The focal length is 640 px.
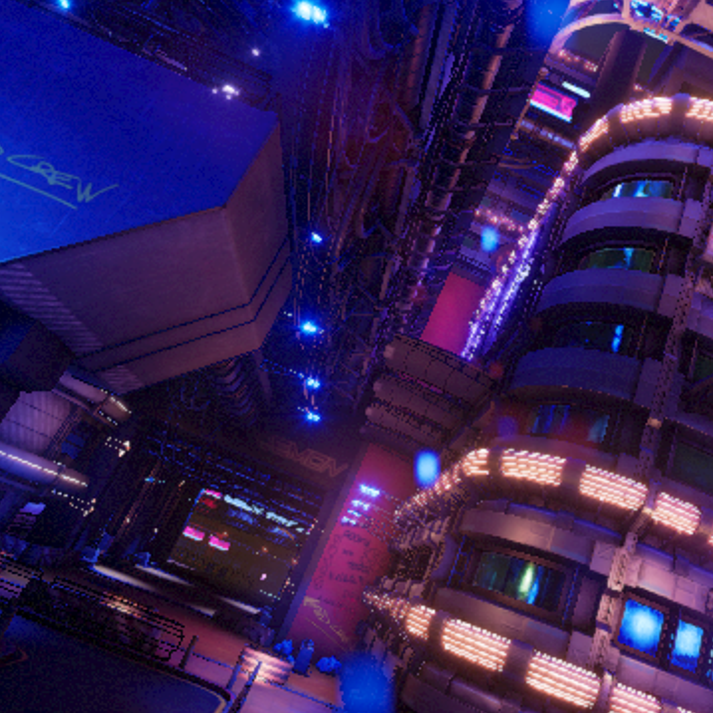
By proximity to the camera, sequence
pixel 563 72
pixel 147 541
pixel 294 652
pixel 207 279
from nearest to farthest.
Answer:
1. pixel 207 279
2. pixel 294 652
3. pixel 147 541
4. pixel 563 72

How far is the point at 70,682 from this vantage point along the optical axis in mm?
18673

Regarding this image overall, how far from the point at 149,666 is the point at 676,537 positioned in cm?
1813

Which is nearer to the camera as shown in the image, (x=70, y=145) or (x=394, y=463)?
(x=70, y=145)

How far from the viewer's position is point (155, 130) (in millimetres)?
15201

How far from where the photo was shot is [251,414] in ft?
128

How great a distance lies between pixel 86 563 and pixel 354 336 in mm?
23707

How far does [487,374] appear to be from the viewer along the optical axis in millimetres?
22074

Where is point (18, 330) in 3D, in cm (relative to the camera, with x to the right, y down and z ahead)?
(-780, -66, 1668)

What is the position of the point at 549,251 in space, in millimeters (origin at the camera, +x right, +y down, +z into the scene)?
(7230, -3943, 22655)

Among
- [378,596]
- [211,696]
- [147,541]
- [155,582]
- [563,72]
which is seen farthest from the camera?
[563,72]

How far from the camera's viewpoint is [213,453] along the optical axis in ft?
148

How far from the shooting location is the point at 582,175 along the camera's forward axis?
23355 mm

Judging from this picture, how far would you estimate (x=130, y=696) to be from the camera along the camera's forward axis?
1932 cm

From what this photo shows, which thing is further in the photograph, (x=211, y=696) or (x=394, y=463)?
(x=394, y=463)

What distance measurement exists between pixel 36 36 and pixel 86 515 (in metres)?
32.7

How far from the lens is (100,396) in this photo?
37.1 meters

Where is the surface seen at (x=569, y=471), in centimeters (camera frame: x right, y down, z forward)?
(562, 300, 1603)

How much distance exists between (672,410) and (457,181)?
1122cm

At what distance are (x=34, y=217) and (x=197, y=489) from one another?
5835 cm

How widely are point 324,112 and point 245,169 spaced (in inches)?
389

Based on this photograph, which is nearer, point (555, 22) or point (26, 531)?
point (555, 22)

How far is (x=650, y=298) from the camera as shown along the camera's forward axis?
1816 centimetres
